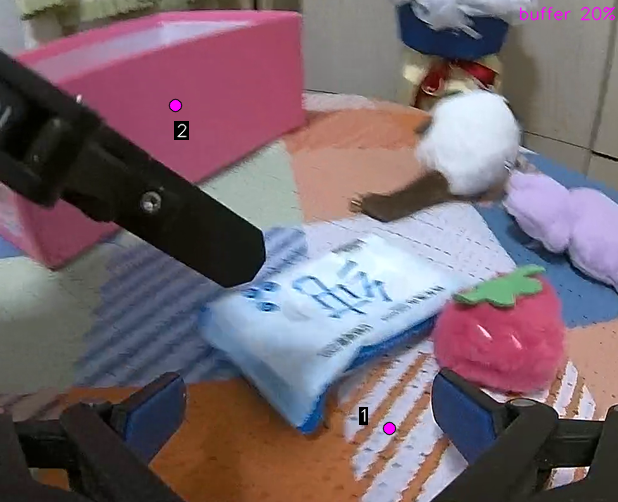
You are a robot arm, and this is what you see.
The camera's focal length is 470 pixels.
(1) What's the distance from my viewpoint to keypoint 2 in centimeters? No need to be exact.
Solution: 31 cm
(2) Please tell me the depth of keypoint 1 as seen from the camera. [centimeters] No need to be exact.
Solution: 18 cm
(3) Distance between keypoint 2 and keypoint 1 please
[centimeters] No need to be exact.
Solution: 25 cm
